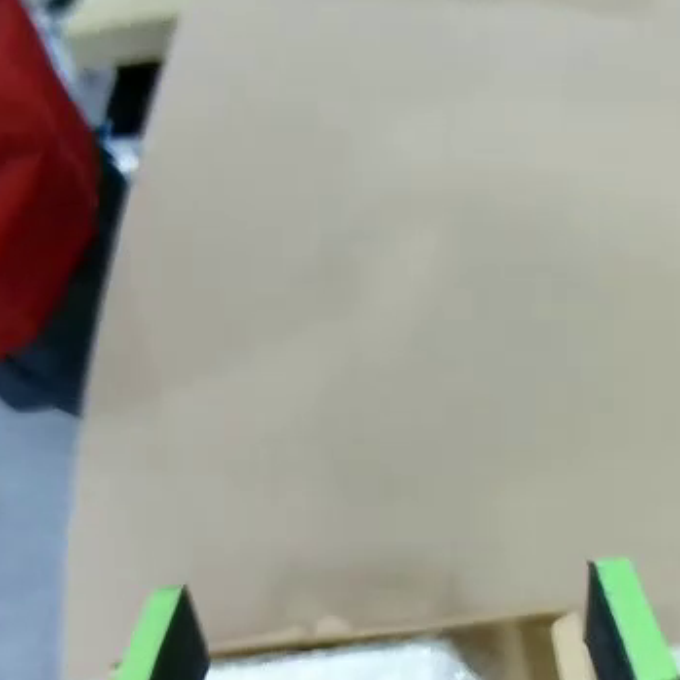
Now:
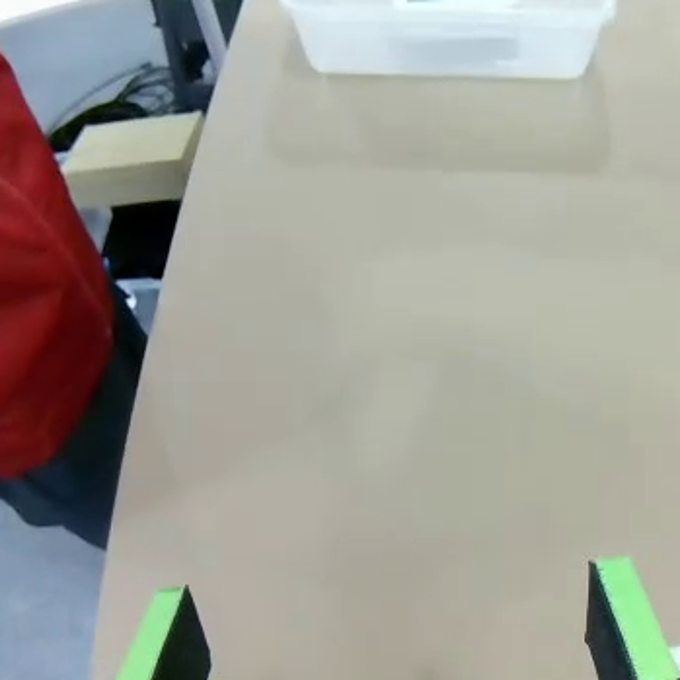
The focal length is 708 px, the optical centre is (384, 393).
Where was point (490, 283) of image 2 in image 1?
[514, 121]
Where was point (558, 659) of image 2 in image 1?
[587, 550]
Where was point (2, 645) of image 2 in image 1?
[4, 529]
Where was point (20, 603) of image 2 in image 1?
[21, 484]
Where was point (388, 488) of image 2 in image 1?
[397, 347]
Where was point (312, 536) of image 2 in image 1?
[309, 403]
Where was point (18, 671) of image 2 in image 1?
[20, 555]
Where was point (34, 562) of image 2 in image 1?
[34, 441]
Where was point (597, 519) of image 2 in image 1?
[634, 389]
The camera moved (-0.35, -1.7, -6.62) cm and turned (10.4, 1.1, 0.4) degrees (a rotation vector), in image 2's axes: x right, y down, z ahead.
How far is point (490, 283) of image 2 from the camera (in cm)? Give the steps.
Same point in image 1: (514, 121)
Lens distortion: too large to triangulate
Depth: about 58.2 cm
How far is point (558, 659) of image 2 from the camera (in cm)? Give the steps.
Same point in image 1: (587, 550)
Lens distortion: too large to triangulate
Depth: about 45.4 cm
